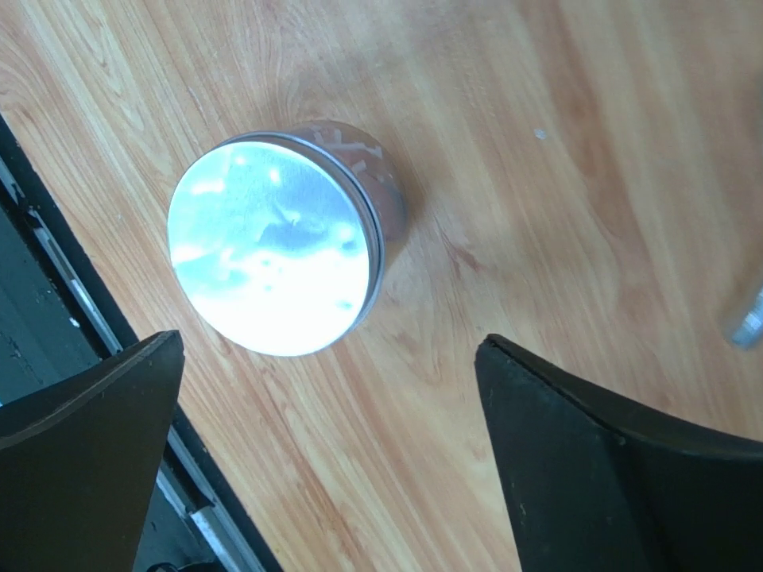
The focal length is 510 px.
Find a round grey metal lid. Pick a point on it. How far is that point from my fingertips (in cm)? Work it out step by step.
Where the fingertips would meet: pixel (325, 343), depth ≈ 14.9 cm
Round grey metal lid: pixel (273, 253), depth ≈ 18.2 cm
Forward = object depth − fingertip depth = 18.2 − 14.9 = 3.3 cm
Right of the fingertips ≈ -1.9 cm
Down from the fingertips ≈ -2.8 cm
Straight-line distance = √(forward² + right² + down²) = √(3.3² + (-1.9)² + (-2.8)²) = 4.7 cm
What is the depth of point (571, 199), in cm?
20.5
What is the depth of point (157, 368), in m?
0.130
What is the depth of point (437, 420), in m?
0.269
